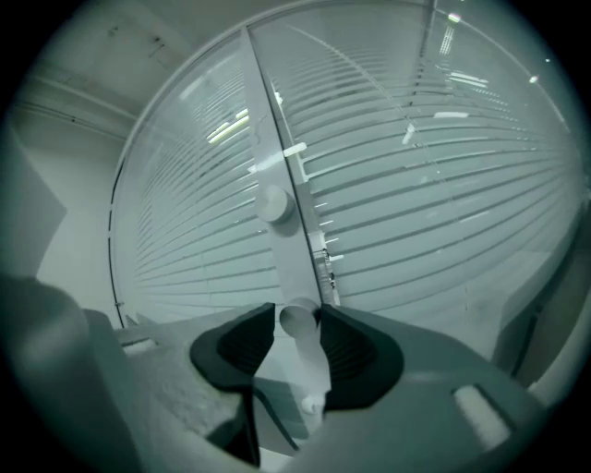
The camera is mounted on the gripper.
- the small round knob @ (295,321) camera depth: 0.098 metres
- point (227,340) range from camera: 0.053 metres
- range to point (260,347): 0.080 metres
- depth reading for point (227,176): 0.195 metres
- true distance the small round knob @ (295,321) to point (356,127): 0.216 metres
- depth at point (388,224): 0.123 metres
